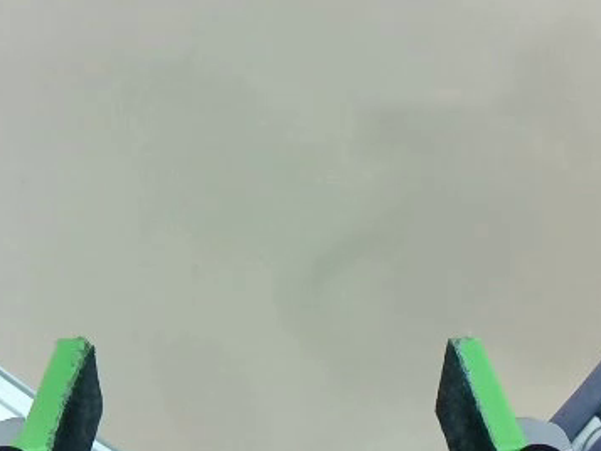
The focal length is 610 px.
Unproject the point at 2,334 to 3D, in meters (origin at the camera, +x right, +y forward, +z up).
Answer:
(-0.205, 0.383, -0.076)

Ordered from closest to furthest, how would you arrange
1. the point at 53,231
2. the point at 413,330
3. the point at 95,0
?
the point at 95,0, the point at 53,231, the point at 413,330

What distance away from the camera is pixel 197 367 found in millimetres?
396

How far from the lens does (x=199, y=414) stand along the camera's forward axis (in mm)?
405

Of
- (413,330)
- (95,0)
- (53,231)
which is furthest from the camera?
(413,330)

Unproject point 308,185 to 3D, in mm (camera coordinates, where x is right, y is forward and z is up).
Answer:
(5, 371, 24)

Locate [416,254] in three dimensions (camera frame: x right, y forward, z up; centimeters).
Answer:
(7.4, 38.5, -1.9)

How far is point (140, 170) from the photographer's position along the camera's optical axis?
364 millimetres

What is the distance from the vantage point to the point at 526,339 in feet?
1.330

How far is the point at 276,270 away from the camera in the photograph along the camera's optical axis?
38.2 centimetres

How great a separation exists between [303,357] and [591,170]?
231mm

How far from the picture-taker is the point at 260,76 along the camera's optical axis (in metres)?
0.355

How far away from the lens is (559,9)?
355 mm

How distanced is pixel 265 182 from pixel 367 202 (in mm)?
65

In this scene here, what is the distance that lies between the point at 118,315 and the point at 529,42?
0.318 meters

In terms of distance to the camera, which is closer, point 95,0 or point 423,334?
point 95,0

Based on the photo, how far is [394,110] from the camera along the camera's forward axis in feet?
1.193

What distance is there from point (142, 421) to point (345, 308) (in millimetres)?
164

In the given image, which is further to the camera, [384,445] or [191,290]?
[384,445]

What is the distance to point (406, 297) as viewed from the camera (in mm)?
392

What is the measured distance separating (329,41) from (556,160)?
16.8cm

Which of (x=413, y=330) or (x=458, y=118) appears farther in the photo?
(x=413, y=330)

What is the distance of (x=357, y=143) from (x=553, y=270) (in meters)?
0.162
